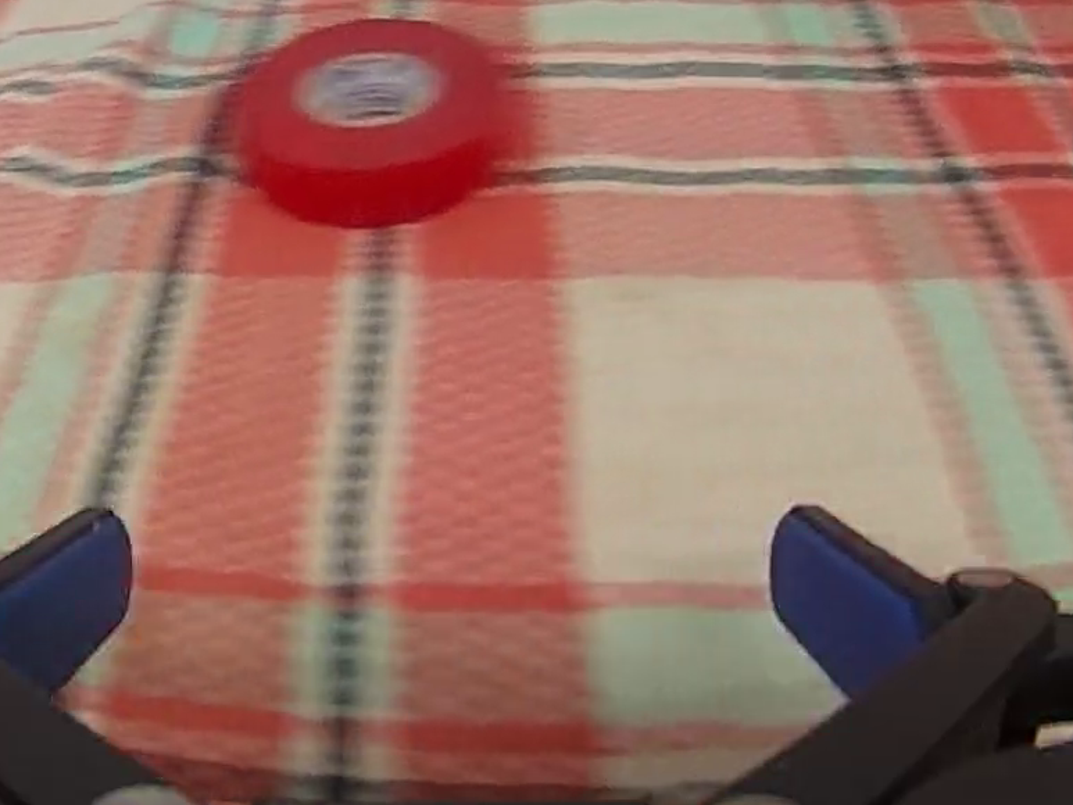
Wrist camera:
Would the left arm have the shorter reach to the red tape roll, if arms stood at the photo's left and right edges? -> Yes.
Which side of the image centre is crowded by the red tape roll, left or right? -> Left.
